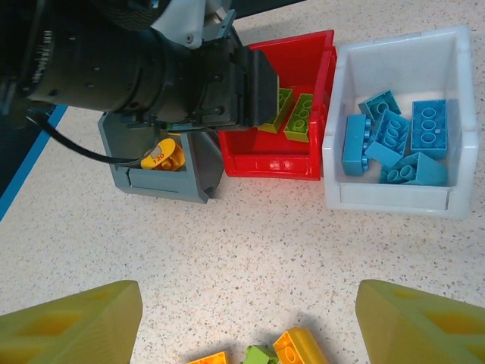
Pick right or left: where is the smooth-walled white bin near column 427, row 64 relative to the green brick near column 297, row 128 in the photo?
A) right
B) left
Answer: A
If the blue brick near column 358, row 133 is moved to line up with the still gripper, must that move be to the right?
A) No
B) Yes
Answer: A
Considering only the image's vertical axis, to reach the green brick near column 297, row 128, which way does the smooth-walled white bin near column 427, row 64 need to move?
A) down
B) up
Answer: A
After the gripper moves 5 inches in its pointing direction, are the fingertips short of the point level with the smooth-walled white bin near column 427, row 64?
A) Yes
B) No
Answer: A
